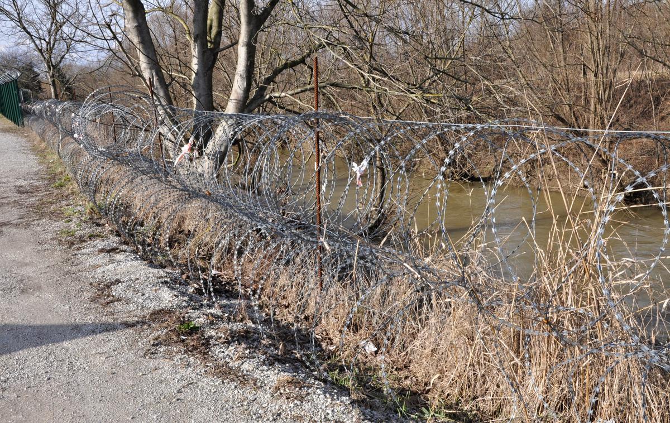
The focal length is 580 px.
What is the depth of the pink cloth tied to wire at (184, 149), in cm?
562.1
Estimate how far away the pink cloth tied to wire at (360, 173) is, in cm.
383.4
